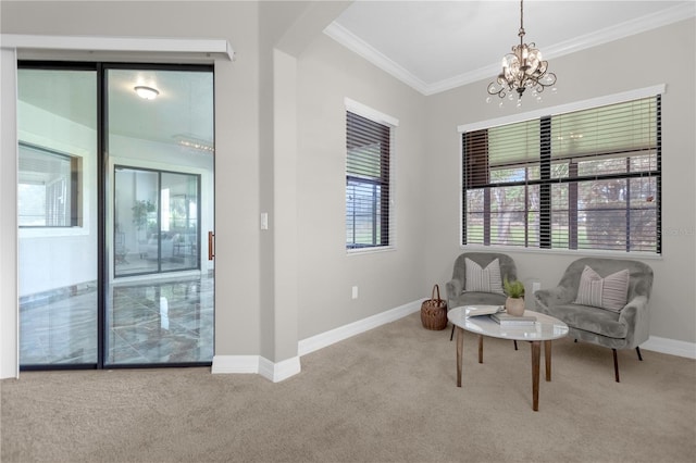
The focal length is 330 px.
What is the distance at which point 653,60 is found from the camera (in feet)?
10.1

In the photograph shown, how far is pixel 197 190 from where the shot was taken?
9.34 feet

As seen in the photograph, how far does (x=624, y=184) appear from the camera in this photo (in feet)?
10.7

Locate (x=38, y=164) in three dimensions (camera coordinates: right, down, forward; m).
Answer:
(-2.53, -0.55, 2.67)

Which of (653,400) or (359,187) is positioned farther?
(359,187)

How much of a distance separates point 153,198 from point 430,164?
11.1 feet

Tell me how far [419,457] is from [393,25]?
3482 mm

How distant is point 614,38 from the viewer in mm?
3240

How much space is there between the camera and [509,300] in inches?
96.5

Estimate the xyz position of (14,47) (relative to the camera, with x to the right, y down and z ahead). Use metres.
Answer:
(-2.48, -1.37, 2.43)

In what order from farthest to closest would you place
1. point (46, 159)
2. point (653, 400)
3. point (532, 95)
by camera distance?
1. point (532, 95)
2. point (46, 159)
3. point (653, 400)

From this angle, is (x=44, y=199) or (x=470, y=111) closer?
(x=44, y=199)

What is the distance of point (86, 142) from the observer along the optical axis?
2662 mm

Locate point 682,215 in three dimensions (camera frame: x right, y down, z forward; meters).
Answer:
(3.03, -0.14, 2.96)

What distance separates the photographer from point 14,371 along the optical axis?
2.51m

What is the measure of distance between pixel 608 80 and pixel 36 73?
523 cm

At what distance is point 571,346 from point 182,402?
3.39 meters

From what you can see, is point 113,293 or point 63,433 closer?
point 63,433

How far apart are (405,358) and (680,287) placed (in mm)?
2611

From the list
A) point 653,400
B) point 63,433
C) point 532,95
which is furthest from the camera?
point 532,95

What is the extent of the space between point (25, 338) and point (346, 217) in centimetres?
295

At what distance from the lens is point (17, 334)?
253 centimetres

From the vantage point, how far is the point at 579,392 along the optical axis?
2283mm
